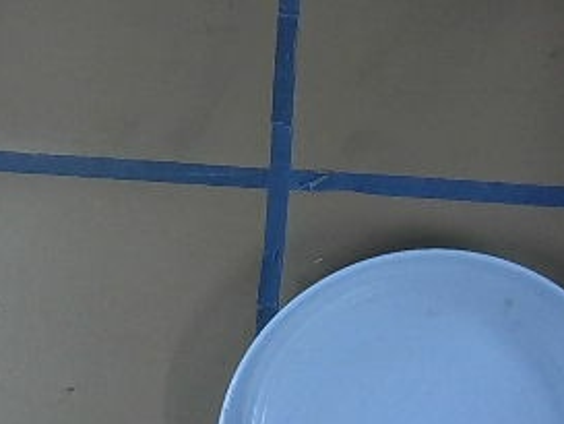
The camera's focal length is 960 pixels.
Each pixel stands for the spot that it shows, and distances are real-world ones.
- Please give distance of the point at (500, 358) from the point at (203, 350). No need to be exact.
- around 144mm
- Please report the distance between the lens and the point at (451, 292). No need to be exact.
- around 469mm
- Work out how far the point at (137, 294) is from the point at (197, 222). No need to be exact.
- around 46mm
- How far from the camera would you say the point at (203, 350) is? No need to be exact.
- around 471mm
- I'm checking: the point at (137, 294) further than 300mm from the camera?
- yes
- How far does the camera sit from the point at (131, 315)? No need to be exact.
- around 466mm
- Work out how far the point at (197, 222) is from the camera's viewpoint. No need to be exact.
- around 464mm
